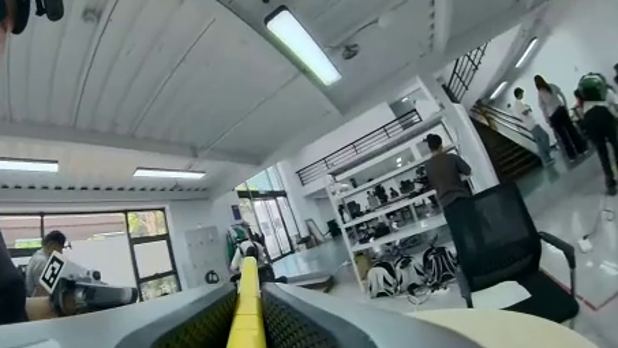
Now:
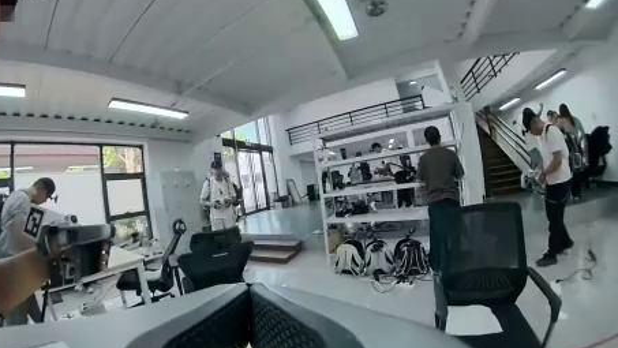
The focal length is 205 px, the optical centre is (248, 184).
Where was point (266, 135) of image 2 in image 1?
[278, 181]
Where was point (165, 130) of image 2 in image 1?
[184, 191]
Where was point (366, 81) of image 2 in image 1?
[359, 112]
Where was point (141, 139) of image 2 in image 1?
[162, 202]
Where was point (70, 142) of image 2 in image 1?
[97, 211]
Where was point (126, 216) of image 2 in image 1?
[154, 277]
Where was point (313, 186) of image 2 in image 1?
[333, 221]
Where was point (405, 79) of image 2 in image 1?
[397, 99]
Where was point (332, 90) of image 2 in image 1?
[330, 128]
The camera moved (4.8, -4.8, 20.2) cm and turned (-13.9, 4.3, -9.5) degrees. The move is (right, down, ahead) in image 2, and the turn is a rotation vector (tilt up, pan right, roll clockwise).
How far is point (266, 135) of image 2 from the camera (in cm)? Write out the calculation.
Same point in image 1: (278, 181)
Lens distortion: small
Without the rotation = (278, 181) rotated by (13.9, -4.3, 9.5) degrees = (267, 134)
Shift in x = 267 - 266 = 1 px, too small to triangulate
Depth by eye ≈ 601.3 cm
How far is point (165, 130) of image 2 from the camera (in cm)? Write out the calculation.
Same point in image 1: (184, 191)
Lens distortion: small
Without the rotation = (184, 191) rotated by (13.9, -4.3, 9.5) degrees = (169, 128)
Shift in x = 169 - 165 = 4 px, too small to triangulate
Depth by eye ≈ 456.8 cm
